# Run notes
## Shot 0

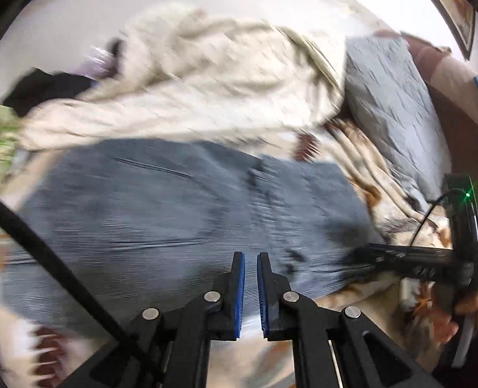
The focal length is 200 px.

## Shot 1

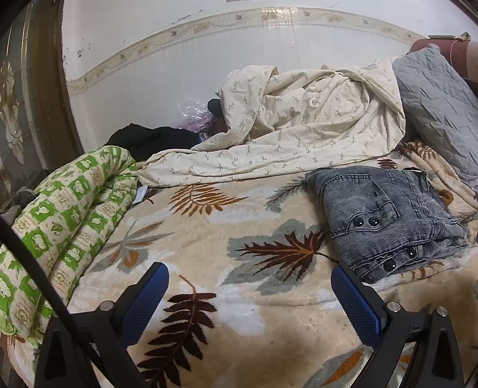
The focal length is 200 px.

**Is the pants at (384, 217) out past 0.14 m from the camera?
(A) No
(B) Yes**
(B)

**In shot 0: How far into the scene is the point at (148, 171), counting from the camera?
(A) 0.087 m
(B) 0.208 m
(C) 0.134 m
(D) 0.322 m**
(B)

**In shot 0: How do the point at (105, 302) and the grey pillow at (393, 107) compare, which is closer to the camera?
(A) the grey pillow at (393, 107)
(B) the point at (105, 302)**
(B)

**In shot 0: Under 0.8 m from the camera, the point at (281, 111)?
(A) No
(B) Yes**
(B)

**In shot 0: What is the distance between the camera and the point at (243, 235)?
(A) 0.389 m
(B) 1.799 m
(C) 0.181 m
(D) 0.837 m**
(C)

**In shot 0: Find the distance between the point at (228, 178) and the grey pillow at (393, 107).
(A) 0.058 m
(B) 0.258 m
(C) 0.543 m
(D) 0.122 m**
(C)

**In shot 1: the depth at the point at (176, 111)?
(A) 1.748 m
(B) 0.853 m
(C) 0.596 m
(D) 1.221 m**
(B)

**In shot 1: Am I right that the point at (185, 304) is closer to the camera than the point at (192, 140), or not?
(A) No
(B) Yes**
(B)

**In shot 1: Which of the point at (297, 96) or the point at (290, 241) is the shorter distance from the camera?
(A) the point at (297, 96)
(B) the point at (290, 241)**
(B)

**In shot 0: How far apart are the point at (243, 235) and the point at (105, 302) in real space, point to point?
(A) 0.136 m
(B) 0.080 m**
(A)

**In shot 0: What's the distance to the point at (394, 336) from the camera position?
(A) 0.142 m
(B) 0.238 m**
(A)

